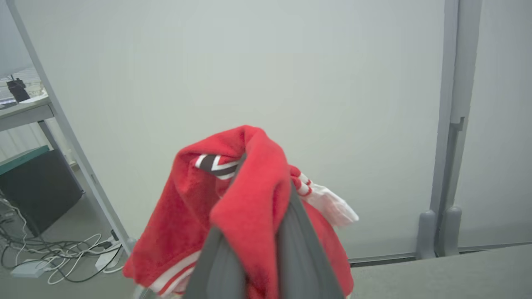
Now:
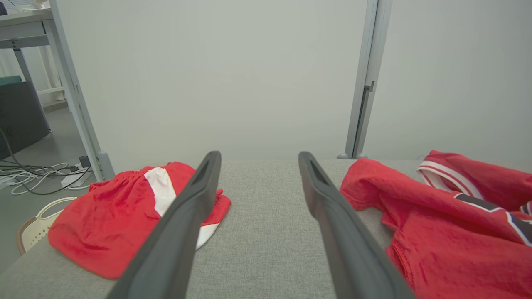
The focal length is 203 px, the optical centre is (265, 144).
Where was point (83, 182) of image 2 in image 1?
[117, 261]
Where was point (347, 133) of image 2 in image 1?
[431, 186]
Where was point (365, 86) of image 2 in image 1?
[452, 124]
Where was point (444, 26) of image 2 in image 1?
out of view
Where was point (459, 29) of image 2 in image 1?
out of view
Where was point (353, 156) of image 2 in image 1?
[441, 211]
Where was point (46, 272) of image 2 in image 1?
out of view
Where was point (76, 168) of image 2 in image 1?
[109, 244]
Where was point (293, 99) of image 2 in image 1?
[353, 156]
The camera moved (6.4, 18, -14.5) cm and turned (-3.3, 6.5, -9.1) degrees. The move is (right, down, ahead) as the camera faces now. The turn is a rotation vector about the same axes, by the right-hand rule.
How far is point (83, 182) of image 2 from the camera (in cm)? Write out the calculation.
Same point in image 1: (117, 261)
Lens distortion: too large to triangulate
Estimated depth ≈ 100.1 cm
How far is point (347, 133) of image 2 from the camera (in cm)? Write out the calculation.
Same point in image 1: (431, 186)
Lens distortion: small
Without the rotation = (431, 186) rotated by (3.3, -6.5, 9.1) degrees = (387, 193)
Disparity in y = 193 - 133 = 60 px
Pixels from centre = 193 - 144 = 49 px
Depth = (focal length * move down - pixels from centre * move ahead) / disparity = (203 * 18 - 49 * (-14.5)) / 60 = (3654 - (-710.5)) / 60 = 4364.5 / 60 = 72.7 cm
